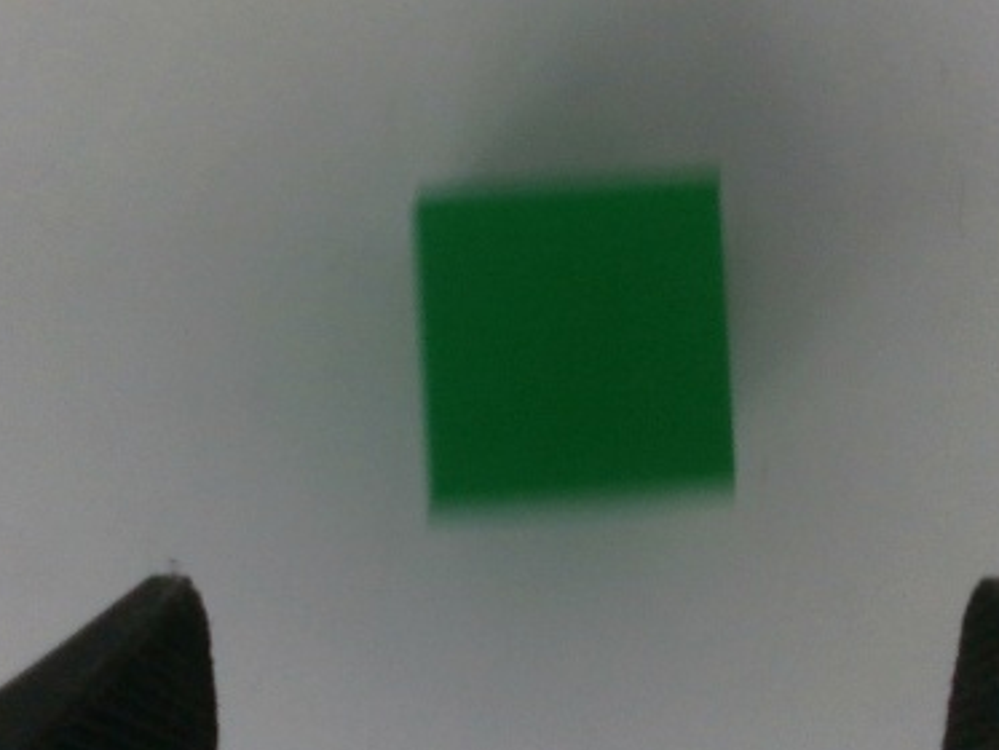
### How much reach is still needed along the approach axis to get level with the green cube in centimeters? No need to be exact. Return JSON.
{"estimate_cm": 8}

